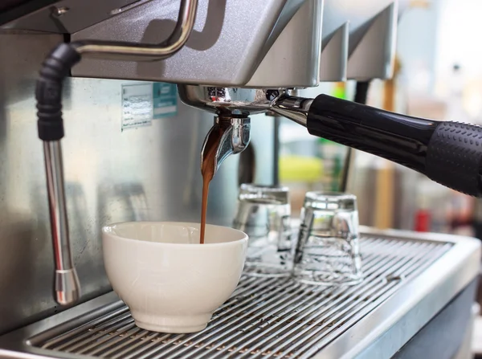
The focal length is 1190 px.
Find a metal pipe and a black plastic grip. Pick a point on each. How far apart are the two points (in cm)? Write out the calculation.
Metal pipe: at (59, 226), depth ≈ 68.0 cm
Black plastic grip: at (53, 91), depth ≈ 65.8 cm
Difference in the image plane ≈ 7.6 cm
Depth difference = 68.0 − 65.8 = 2.2 cm
Distance = √(difference in the image plane² + depth difference²) = √(7.6² + 2.2²) = 7.9 cm
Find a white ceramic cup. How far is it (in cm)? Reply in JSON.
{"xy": [173, 271], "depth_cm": 76.9}
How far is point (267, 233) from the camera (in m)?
1.03
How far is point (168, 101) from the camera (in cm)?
95.5
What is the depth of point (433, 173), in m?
0.76
